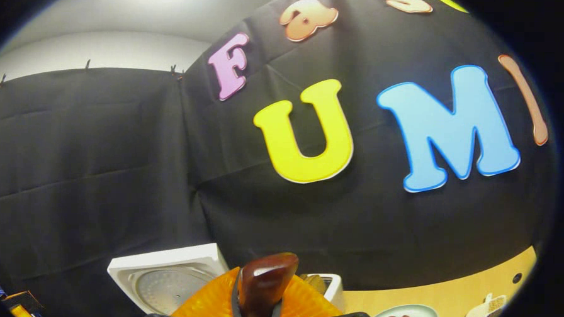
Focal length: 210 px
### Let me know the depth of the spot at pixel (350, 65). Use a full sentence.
The distance from the camera to the spot at pixel (350, 65) comes out to 18.9 inches.

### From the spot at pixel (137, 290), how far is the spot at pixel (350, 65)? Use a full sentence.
The spot at pixel (137, 290) and the spot at pixel (350, 65) sit about 30.0 inches from each other.

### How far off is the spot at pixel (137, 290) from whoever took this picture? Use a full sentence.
The camera is separated from the spot at pixel (137, 290) by 8.3 inches.

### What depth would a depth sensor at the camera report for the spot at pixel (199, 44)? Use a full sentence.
Relative to the camera, the spot at pixel (199, 44) sits at a depth of 67.1 inches.

